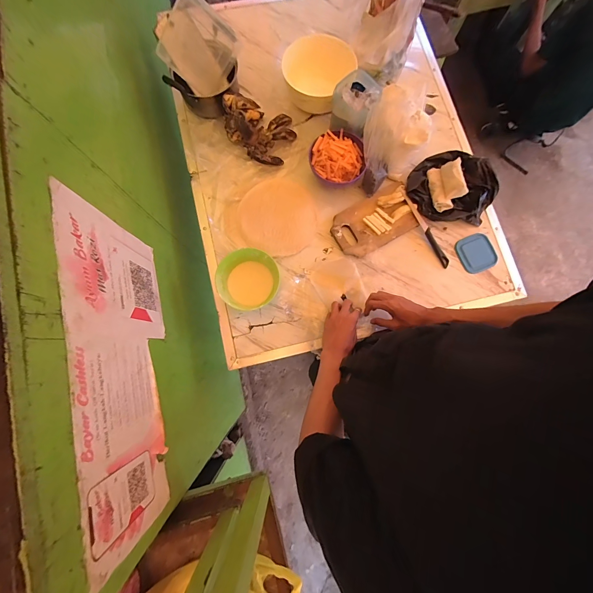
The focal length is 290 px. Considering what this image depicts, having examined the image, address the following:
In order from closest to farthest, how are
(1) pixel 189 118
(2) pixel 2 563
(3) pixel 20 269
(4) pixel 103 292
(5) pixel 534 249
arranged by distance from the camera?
(2) pixel 2 563 < (3) pixel 20 269 < (4) pixel 103 292 < (1) pixel 189 118 < (5) pixel 534 249

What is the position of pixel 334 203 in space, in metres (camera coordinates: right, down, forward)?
(0.104, -0.256, 0.807)

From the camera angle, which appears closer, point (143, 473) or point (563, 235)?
point (143, 473)

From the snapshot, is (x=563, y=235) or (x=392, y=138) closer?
(x=392, y=138)

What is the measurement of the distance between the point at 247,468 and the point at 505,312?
110.9 centimetres

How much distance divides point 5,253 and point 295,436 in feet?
4.297

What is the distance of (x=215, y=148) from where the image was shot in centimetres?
79.7

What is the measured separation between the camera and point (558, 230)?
1616 mm

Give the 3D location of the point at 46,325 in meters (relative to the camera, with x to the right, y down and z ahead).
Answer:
(-0.279, 0.032, 0.328)

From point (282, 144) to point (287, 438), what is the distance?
1213mm

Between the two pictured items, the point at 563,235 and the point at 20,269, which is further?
the point at 563,235

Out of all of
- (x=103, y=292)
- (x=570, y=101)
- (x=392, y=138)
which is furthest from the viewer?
(x=570, y=101)

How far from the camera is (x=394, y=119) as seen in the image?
0.679 meters

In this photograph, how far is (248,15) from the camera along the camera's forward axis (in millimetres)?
892

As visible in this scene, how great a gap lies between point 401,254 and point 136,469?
718 mm

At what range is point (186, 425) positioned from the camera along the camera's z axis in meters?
0.656

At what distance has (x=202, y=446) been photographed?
2.354ft

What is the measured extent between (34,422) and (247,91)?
3.024ft

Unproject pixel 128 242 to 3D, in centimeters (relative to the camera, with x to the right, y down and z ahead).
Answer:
(-32.2, -10.4, 56.1)

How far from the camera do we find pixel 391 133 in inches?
27.60

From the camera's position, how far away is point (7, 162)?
0.325 m

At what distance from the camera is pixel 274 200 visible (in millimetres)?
789

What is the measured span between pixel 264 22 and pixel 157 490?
4.075ft
